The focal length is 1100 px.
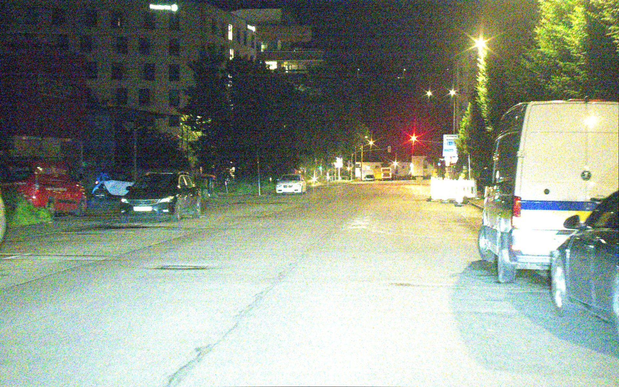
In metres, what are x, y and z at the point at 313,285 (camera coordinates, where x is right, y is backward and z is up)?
(0.08, -14.92, -1.29)

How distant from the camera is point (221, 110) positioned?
258ft

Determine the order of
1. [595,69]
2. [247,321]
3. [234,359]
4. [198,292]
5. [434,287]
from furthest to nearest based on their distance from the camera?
[595,69]
[434,287]
[198,292]
[247,321]
[234,359]

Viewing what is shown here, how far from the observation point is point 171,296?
535 inches

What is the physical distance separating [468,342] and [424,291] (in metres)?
4.34

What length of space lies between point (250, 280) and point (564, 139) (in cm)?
470

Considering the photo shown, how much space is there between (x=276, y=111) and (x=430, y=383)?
70.6 meters

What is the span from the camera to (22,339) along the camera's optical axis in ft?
32.8

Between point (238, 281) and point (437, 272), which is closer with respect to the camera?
point (238, 281)

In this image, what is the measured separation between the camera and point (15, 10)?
72.4 ft

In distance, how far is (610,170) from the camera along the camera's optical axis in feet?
47.1

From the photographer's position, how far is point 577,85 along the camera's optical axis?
31271mm

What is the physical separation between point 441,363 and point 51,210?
979 inches

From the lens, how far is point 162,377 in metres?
8.18

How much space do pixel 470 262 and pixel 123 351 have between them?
35.0ft

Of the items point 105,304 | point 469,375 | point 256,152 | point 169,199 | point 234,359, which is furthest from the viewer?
point 256,152

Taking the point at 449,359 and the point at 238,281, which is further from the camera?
the point at 238,281

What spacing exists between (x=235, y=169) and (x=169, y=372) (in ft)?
217

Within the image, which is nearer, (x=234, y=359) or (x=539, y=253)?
(x=234, y=359)

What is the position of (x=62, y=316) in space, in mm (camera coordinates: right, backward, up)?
(-2613, -11794, -1341)

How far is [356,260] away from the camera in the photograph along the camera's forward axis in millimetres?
19307

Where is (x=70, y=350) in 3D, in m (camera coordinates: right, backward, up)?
(-2.03, -9.47, -1.37)

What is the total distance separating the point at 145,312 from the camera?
12.0 m
